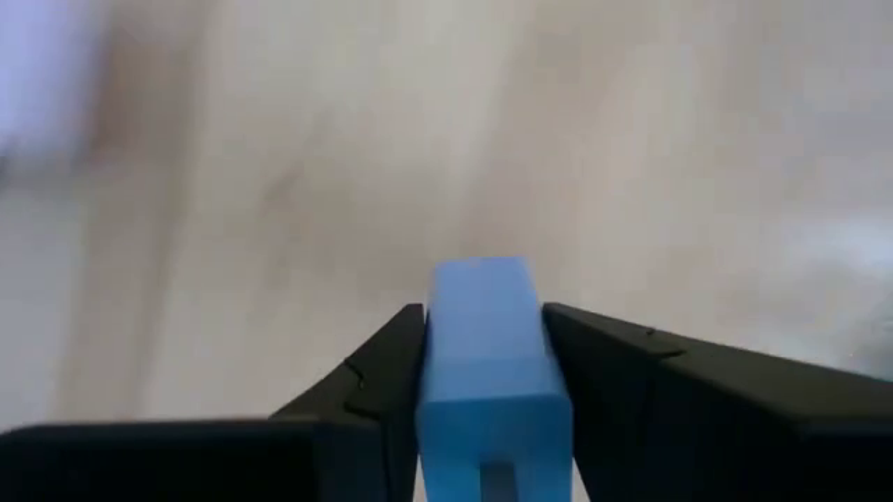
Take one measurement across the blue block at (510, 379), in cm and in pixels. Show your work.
Actual size ≈ 2.4 cm
Edge pixels: (422, 379), (563, 379)
Size in pixels = 563 − 422 = 141 px
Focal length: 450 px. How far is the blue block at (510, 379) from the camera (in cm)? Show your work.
Distance from the camera = focal length × actual size ÷ size in pixels = 450 × 2.4 ÷ 141 = 7.7 cm
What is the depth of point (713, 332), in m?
0.219
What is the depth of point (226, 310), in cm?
15.5
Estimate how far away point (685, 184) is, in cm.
19.5
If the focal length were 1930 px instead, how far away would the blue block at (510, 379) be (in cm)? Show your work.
Distance from the camera = focal length × actual size ÷ size in pixels = 1930 × 2.4 ÷ 141 = 32.9 cm
